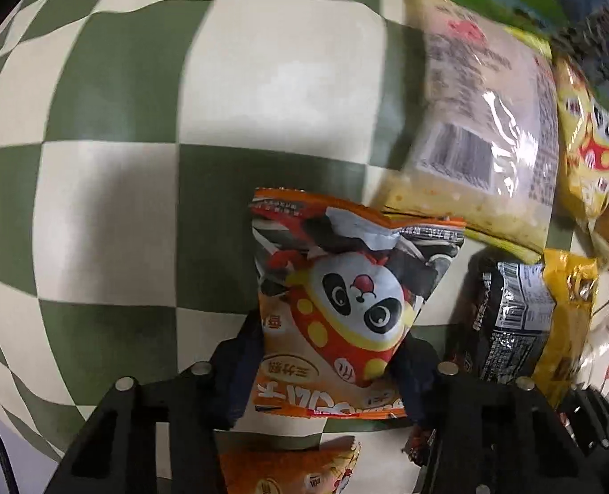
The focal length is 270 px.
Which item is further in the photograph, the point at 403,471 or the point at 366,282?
the point at 403,471

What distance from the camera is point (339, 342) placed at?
0.287ft

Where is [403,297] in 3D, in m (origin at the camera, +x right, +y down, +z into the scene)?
(0.031, 0.016, 0.081)

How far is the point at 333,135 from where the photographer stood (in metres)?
0.104

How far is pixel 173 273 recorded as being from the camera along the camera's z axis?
0.113m

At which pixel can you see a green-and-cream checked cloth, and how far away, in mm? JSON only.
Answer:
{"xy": [112, 191], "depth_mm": 99}

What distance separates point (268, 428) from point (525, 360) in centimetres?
14.0

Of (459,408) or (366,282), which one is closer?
(459,408)

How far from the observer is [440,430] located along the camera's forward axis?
0.052m

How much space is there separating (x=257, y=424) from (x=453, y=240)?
134 mm

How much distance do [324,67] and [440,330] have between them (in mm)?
136

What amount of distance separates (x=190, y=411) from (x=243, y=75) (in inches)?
4.77

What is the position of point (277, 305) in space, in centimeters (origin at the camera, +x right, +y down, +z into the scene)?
(-0.9, 2.0, 9.2)

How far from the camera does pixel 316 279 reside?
8.6cm

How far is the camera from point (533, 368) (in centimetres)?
9.1

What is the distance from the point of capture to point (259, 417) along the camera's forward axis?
126 mm

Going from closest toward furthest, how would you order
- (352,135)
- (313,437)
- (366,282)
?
(366,282)
(352,135)
(313,437)

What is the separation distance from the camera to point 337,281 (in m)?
0.084

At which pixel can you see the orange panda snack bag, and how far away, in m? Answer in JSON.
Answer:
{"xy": [343, 307], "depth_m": 0.085}
